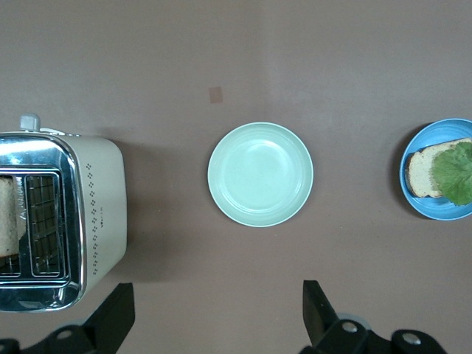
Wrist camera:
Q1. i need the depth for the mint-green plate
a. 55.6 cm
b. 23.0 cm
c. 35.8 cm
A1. a. 55.6 cm

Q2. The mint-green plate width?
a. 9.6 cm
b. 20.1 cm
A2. b. 20.1 cm

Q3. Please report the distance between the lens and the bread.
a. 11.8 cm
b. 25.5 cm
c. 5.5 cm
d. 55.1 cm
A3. d. 55.1 cm

